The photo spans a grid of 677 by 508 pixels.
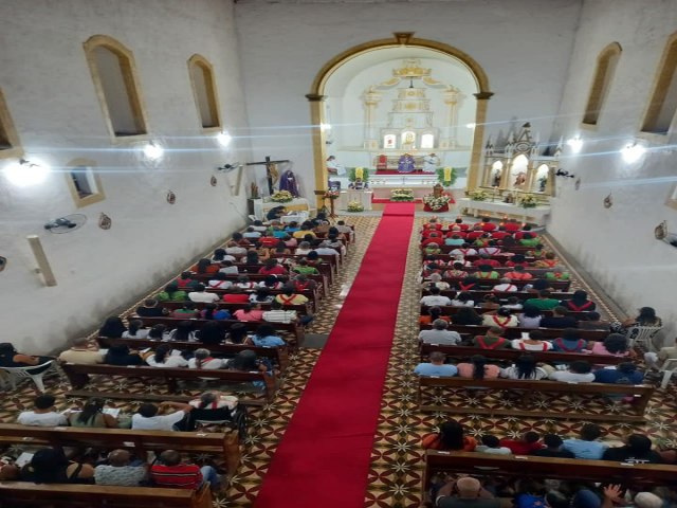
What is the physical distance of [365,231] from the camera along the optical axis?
14.7 m

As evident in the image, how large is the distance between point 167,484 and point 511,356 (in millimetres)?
4840

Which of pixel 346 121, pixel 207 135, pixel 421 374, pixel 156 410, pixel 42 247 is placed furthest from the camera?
pixel 346 121

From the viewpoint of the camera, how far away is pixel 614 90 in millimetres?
10227

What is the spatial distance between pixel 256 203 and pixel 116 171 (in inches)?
268

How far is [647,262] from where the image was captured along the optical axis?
8.16 m

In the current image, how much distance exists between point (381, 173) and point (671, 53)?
17.2 m

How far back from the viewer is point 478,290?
8602 mm

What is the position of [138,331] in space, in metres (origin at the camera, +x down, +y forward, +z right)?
(1.29, 7.13, -3.33)

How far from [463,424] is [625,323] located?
3.82 meters

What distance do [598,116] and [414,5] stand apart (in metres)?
7.03

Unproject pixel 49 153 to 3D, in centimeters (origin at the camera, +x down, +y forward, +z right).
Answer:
(-177, 760, -512)

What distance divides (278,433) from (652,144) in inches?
344

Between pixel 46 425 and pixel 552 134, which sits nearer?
pixel 46 425

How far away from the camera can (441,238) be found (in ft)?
38.4

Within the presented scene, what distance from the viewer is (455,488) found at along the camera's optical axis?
14.4 ft

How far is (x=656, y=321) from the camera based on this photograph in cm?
726

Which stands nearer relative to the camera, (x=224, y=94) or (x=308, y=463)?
(x=308, y=463)

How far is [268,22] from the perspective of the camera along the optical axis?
15.0 m

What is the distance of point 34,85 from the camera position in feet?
23.9

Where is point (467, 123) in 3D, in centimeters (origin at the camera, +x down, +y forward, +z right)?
(-765, 2514, 752)

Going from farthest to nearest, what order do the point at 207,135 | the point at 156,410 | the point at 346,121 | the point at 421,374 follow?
the point at 346,121 → the point at 207,135 → the point at 421,374 → the point at 156,410
